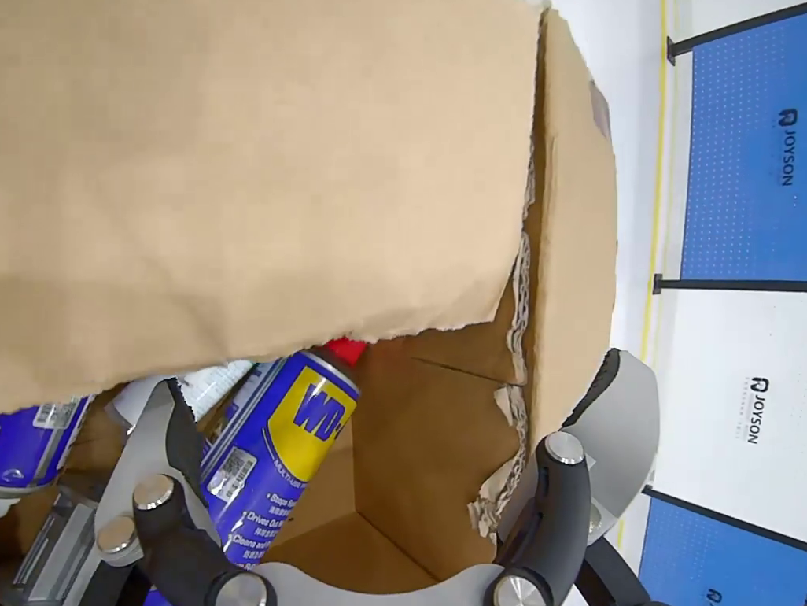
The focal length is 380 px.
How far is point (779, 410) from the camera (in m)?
1.934
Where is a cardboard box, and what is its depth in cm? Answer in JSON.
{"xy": [180, 158], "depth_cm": 8.1}
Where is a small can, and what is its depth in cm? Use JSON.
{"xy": [288, 412], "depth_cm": 20.5}
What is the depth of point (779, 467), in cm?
195.3
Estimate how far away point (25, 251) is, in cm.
7.1
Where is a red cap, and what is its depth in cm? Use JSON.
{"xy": [348, 355], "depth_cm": 24.1}
